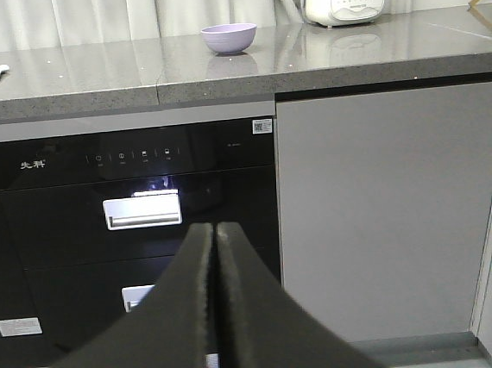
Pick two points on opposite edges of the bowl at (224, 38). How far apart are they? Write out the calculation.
Actual span ≈ 11.3 cm
Edges: (204, 38), (253, 38)
Span in pixels = 253 − 204 = 49 px
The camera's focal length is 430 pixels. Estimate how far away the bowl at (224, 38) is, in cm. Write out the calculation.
Distance from the camera = focal length × actual span / span in pixels = 430 × 11.3 / 49 = 99.2 cm
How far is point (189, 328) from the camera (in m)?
0.069
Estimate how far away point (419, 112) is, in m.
0.848
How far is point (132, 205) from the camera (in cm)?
93.4
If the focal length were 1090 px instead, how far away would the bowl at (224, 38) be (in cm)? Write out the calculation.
Distance from the camera = focal length × actual span / span in pixels = 1090 × 11.3 / 49 = 251.4 cm
